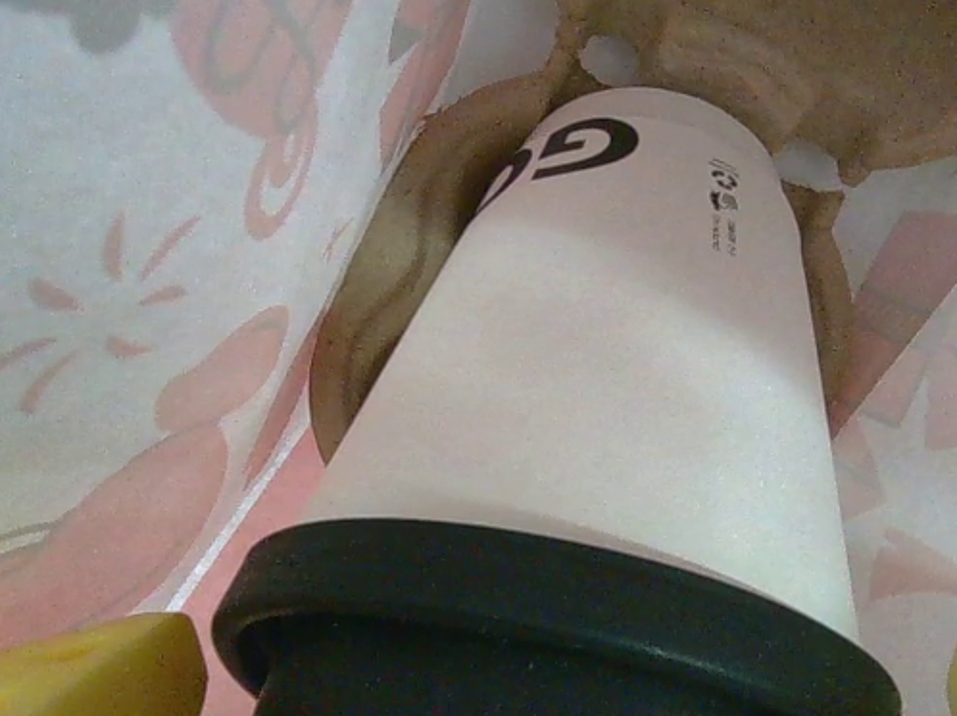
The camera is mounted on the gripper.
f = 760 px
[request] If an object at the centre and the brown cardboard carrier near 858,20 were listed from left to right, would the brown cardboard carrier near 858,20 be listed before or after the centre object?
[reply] after
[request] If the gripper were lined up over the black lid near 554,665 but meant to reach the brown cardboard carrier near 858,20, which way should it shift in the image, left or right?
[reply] right
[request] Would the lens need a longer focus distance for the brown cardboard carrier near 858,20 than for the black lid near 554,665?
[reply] yes
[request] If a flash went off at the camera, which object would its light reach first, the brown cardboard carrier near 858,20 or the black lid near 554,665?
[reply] the black lid
